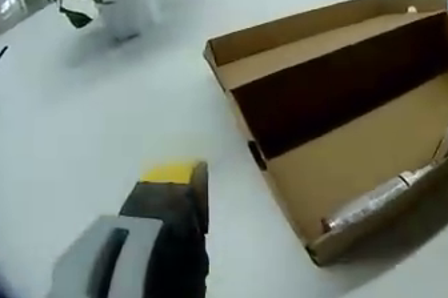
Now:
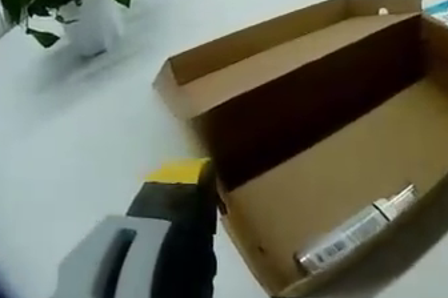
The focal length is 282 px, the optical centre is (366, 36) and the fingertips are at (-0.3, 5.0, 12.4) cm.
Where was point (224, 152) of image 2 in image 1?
[261, 125]
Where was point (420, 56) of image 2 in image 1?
[444, 51]
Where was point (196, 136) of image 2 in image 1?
[234, 107]
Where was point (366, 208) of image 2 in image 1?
[392, 179]
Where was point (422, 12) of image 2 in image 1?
[447, 10]
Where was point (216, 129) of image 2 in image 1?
[252, 105]
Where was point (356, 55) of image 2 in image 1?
[388, 43]
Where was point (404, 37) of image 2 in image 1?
[430, 33]
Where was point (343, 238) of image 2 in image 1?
[370, 204]
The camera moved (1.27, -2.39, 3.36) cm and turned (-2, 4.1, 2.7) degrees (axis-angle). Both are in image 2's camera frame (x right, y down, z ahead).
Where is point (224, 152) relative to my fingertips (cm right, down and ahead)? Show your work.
Same point in image 1: (261, 125)
Lens distortion: too large to triangulate
Estimated depth ≈ 22.1 cm
Right of the camera ≈ -13.2 cm
Down from the camera ≈ 10.8 cm
From the fingertips = (right, down, depth) - fingertips = (-13.2, 10.8, 22.1) - (-0.3, 5.0, 12.4) = (-12.9, 5.8, 9.7) cm
Would closing now pinch that exact spot? no
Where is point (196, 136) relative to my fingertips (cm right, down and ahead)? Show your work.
Same point in image 1: (234, 107)
Lens distortion: too large to triangulate
Estimated depth ≈ 19.6 cm
Right of the camera ≈ -14.4 cm
Down from the camera ≈ 8.5 cm
From the fingertips = (right, down, depth) - fingertips = (-14.4, 8.5, 19.6) - (-0.3, 5.0, 12.4) = (-14.1, 3.5, 7.2) cm
Would closing now pinch that exact spot? no
